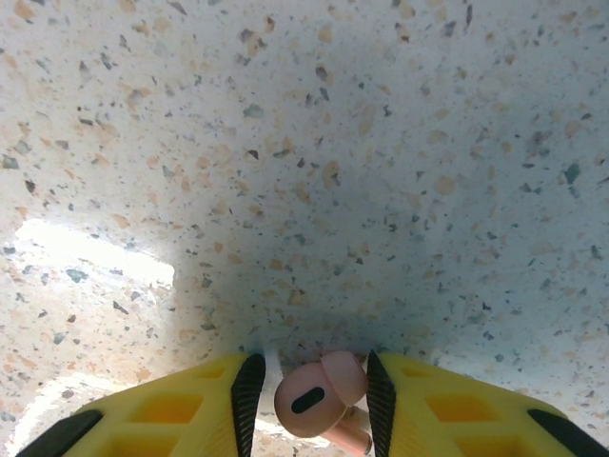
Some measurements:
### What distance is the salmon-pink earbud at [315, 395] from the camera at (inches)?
Looks like 3.3 in.

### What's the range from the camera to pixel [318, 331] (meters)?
About 0.090 m.

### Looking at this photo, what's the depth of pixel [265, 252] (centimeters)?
Somewhere near 8.3 cm.

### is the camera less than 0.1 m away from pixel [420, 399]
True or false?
true

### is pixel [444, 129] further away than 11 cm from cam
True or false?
false

